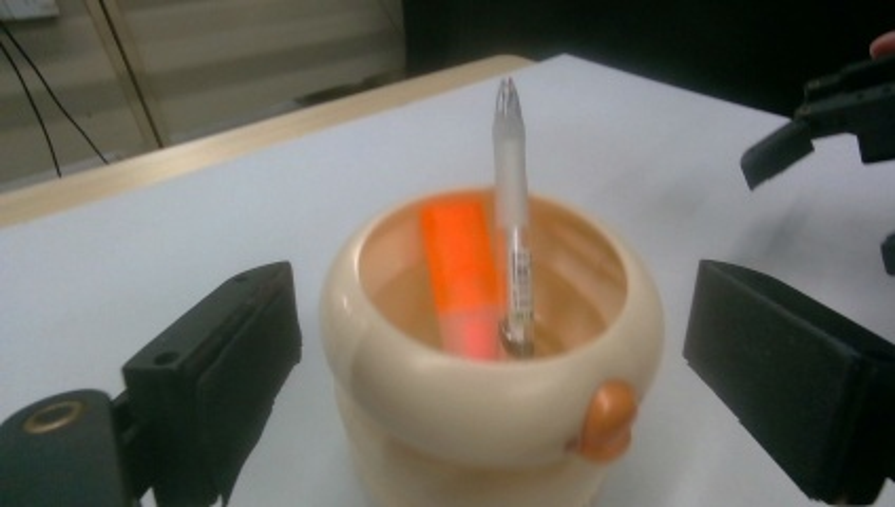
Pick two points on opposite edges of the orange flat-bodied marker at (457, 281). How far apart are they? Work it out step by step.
Physical span ≈ 2.3 cm
Edge pixels: (430, 286), (497, 274)
Apparent span = √((497 − 430)² + (286 − 274)²) = 68 px
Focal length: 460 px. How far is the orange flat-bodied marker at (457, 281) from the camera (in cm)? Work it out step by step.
Depth = focal length × physical span ÷ apparent span = 460 × 2.3 ÷ 68 = 15.6 cm
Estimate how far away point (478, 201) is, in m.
0.167
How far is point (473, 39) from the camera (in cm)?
127.5
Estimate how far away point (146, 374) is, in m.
0.056
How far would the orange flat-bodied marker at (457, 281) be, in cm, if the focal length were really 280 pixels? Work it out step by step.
Depth = focal length × physical span ÷ apparent span = 280 × 2.3 ÷ 68 = 9.5 cm
